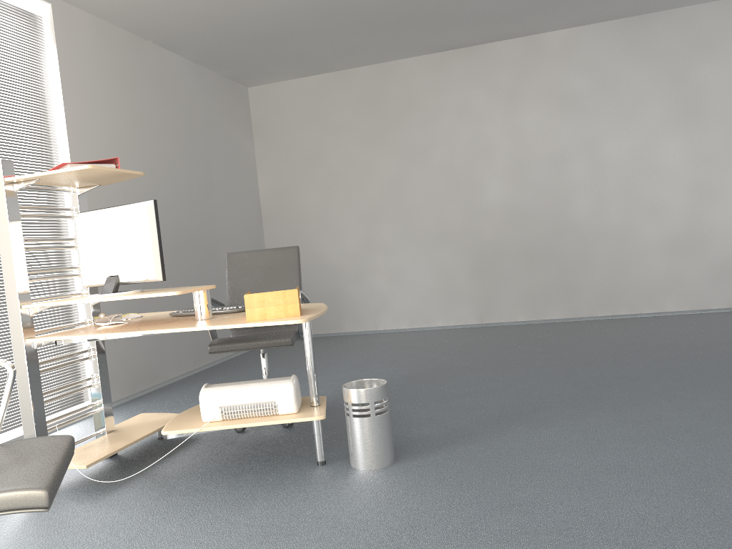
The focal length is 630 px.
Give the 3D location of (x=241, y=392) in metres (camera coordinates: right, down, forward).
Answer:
(-0.55, 0.53, 2.82)

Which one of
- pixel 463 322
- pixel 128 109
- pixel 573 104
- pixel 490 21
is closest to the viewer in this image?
pixel 128 109

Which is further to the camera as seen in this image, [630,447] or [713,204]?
[713,204]

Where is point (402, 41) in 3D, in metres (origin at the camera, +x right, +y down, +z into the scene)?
(0.36, -2.32, 6.31)

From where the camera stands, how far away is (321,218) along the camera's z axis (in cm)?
732

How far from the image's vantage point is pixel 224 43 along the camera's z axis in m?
5.86

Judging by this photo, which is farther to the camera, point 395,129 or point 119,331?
point 395,129

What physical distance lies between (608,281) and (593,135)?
1498mm

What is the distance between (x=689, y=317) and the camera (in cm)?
611

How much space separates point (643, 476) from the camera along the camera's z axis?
2460mm

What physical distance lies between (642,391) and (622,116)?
12.0 feet

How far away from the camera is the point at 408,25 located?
5871 millimetres

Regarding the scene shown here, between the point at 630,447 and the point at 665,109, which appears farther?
the point at 665,109

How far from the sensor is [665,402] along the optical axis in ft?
11.2

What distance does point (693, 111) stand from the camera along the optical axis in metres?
6.20

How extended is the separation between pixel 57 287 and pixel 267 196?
11.1ft

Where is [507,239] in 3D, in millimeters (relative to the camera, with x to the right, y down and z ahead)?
(1515, -378, 6767)

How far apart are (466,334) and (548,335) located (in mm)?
868

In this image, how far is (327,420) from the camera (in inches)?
147

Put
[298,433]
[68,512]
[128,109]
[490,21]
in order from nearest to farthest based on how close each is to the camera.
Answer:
[68,512] → [298,433] → [128,109] → [490,21]

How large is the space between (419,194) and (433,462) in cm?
449

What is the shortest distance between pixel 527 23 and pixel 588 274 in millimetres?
2579

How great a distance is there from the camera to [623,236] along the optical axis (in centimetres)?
645
